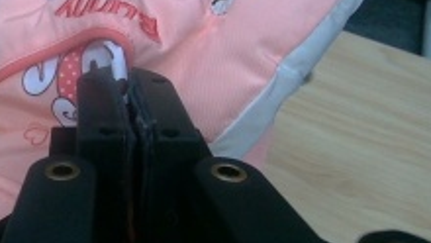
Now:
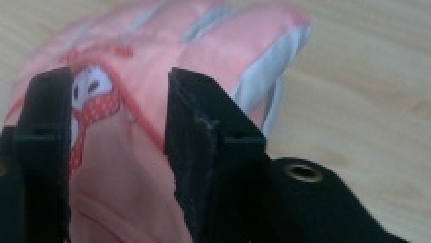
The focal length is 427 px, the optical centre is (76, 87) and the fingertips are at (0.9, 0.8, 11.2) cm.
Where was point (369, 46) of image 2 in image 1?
[307, 133]
